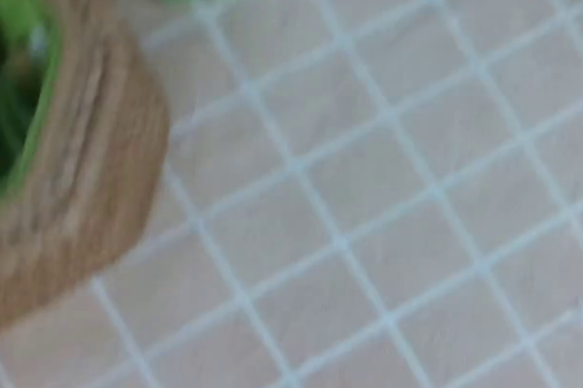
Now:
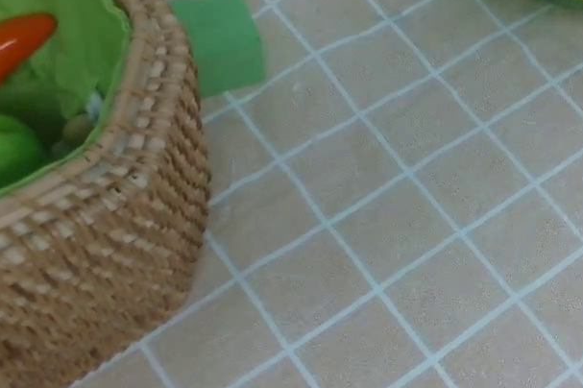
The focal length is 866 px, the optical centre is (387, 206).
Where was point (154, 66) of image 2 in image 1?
[88, 73]
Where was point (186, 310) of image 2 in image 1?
[141, 248]
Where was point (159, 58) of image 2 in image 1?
[95, 62]
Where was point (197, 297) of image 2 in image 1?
[152, 234]
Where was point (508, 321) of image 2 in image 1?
[470, 286]
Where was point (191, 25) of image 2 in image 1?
out of view
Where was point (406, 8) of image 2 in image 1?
out of view
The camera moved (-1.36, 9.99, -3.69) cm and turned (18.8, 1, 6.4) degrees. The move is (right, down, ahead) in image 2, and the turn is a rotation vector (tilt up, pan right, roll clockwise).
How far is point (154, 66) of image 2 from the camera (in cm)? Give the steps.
In image 1: (88, 73)
Lens distortion: small
Without the rotation = (88, 73) rotated by (-18.8, -1, -6.4) degrees = (71, 395)
Parallax in y = 395 - 66 = 329 px
Pixels from centre = 395 - 206 = 189 px
Depth = (focal length * move down - pixels from centre * move ahead) / parallax = (866 * 9.99 - 189 * (-3.69)) / 329 = (8651.34 - (-697.41)) / 329 = 9348.75 / 329 = 28.4 cm
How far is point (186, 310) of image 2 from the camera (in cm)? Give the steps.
In image 1: (141, 248)
Lens distortion: small
Without the rotation = (141, 248) rotated by (-18.8, -1, -6.4) degrees = (128, 581)
Parallax in y = 581 - 310 = 271 px
Pixels from centre = 581 - 206 = 375 px
Depth = (focal length * move down - pixels from centre * move ahead) / parallax = (866 * 9.99 - 375 * (-3.69)) / 271 = (8651.34 - (-1383.75)) / 271 = 10035.09 / 271 = 37.0 cm
